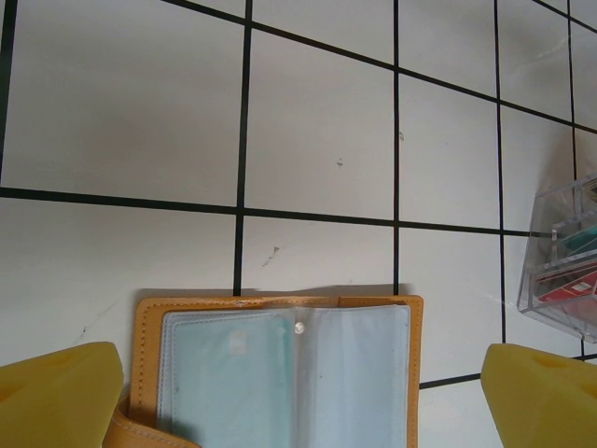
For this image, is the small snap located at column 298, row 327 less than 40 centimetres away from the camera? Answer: yep
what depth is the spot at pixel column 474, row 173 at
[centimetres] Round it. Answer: Looks like 26 centimetres.
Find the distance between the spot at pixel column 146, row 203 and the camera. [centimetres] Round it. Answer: 17 centimetres, roughly.
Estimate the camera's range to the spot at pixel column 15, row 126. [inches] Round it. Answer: I'd say 6 inches.
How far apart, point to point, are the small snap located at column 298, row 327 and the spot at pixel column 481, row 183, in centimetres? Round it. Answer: Roughly 17 centimetres in a straight line.
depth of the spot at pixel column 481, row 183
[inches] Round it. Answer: The depth is 10 inches.
